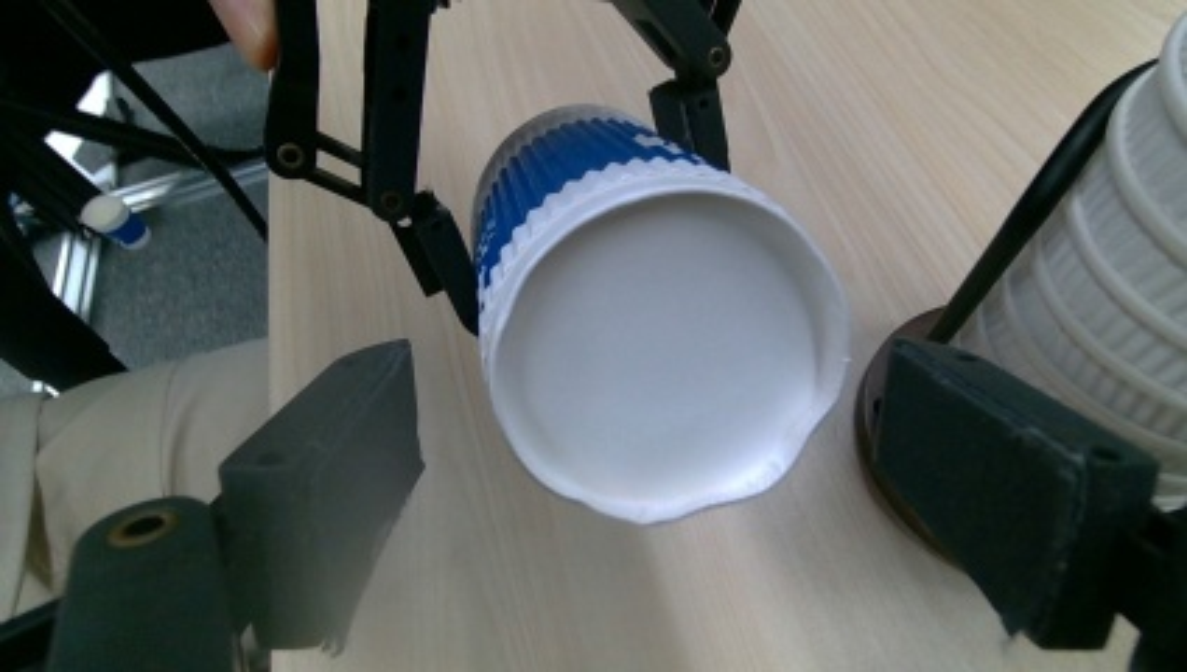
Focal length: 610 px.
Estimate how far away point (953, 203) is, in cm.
27.8
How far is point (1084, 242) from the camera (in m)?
0.125
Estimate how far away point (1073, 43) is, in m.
0.320
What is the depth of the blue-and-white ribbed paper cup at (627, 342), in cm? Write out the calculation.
True size ≈ 5.6 cm
Edge pixels: (546, 485), (723, 174)
Size in pixels = sqrt((723 - 546)^2 + (485 - 174)^2) = 358 px
Depth = focal length * true size / size in pixels = 610 * 5.6 / 358 = 9.5 cm
